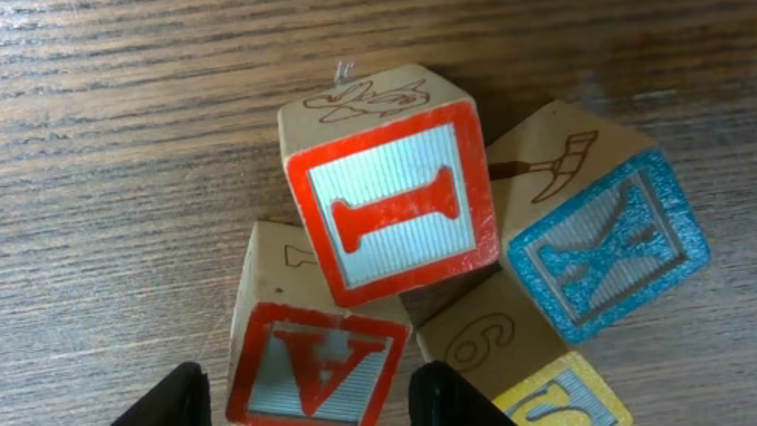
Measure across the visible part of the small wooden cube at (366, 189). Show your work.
Physical span ≈ 2.9 cm
Endpoints: (301, 210), (484, 153)
Apparent span = √((484 - 301)² + (210 - 153)²) = 192 px
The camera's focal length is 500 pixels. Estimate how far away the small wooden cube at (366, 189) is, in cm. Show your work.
Depth = focal length · physical span / apparent span = 500 · 2.9 / 192 = 7.6 cm
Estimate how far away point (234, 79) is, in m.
0.10
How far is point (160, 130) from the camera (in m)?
0.10
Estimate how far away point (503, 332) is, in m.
0.11
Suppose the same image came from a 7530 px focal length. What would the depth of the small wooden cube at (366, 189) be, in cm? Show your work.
Depth = focal length · physical span / apparent span = 7530 · 2.9 / 192 = 113.7 cm
